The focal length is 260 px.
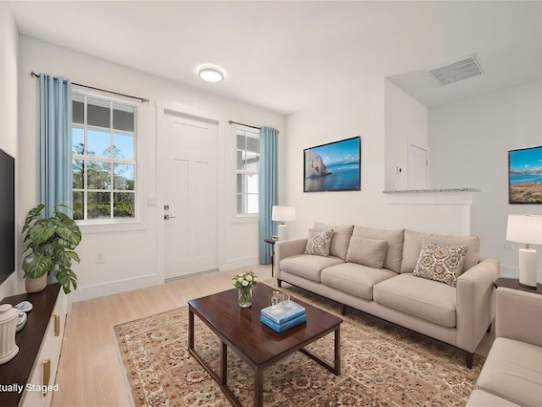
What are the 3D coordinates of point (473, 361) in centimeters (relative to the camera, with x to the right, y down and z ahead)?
(151, 117, 190)

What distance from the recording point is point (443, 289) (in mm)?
2124

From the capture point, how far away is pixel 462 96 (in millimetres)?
4056

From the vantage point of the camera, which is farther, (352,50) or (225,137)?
(225,137)

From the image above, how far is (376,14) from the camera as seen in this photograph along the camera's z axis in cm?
234

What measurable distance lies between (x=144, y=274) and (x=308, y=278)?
7.08 feet

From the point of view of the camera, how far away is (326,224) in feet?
12.3

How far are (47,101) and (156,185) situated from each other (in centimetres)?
138

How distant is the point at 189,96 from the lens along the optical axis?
3864 mm

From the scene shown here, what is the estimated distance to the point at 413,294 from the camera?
2.10m

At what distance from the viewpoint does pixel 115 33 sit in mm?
2713

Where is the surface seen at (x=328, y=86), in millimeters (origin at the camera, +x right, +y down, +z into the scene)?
(851, -1717, 3807)

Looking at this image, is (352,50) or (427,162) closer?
(352,50)

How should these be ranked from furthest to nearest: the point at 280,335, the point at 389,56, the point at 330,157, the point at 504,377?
the point at 330,157
the point at 389,56
the point at 280,335
the point at 504,377

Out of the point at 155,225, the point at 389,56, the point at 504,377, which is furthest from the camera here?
the point at 155,225

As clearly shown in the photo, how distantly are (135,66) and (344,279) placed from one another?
11.7 feet

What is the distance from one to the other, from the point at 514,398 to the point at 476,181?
3972 mm

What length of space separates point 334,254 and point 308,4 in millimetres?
2705

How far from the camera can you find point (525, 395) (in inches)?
41.1

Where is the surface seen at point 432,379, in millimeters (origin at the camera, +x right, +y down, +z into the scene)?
(1081, 1175, 1716)

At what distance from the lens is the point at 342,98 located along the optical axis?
405 cm

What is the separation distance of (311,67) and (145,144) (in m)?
2.38
